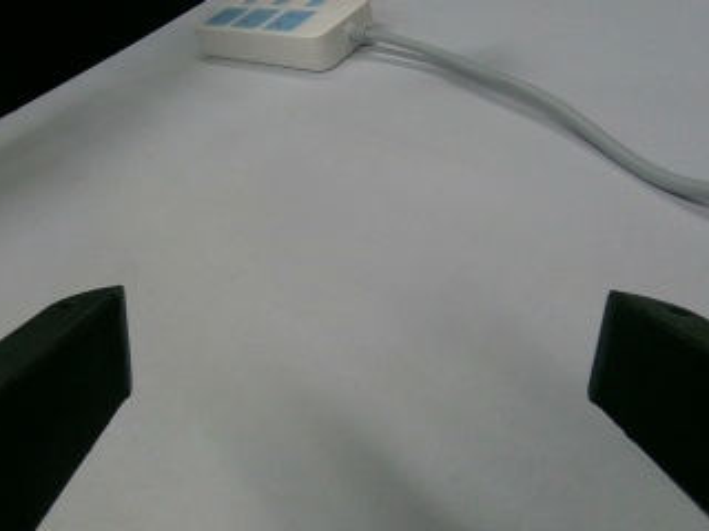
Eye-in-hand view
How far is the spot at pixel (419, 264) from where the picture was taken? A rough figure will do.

Estimated at 9 inches.

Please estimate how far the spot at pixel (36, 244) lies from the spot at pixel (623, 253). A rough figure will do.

About 13 inches.

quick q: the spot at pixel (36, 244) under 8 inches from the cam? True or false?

False

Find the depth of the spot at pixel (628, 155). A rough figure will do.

9 inches, roughly.

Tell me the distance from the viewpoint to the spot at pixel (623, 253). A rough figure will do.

Estimated at 8 inches.

